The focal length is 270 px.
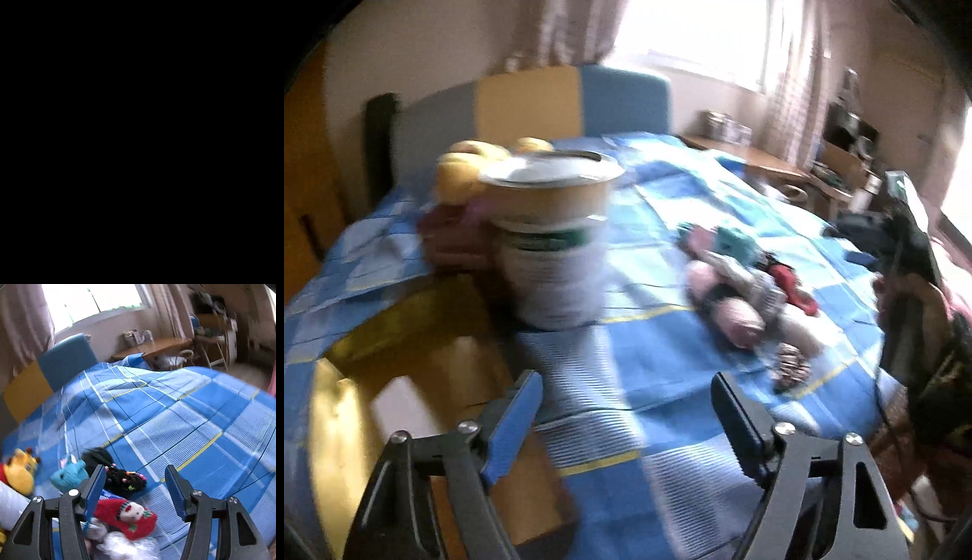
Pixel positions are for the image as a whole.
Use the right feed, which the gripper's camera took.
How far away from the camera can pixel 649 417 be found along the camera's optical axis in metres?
0.22

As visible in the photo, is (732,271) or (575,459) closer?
(575,459)

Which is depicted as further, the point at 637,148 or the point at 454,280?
the point at 637,148

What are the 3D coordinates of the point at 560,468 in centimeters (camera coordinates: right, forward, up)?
(-5.2, 17.6, -13.4)

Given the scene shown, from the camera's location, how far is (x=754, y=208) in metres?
0.57

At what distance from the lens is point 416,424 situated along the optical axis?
0.544 ft

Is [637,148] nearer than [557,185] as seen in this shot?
No

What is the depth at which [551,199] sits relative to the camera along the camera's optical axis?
0.602ft

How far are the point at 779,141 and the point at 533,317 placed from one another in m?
1.74

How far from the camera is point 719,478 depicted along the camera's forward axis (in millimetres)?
169

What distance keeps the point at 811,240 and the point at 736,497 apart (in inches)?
23.34

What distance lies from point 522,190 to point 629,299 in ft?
0.63

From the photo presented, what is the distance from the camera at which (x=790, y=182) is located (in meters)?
1.02

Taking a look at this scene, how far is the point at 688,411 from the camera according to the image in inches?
8.80

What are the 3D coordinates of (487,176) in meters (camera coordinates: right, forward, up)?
(-0.122, 0.191, 0.110)

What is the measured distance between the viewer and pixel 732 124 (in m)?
1.15

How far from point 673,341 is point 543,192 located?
0.20 metres
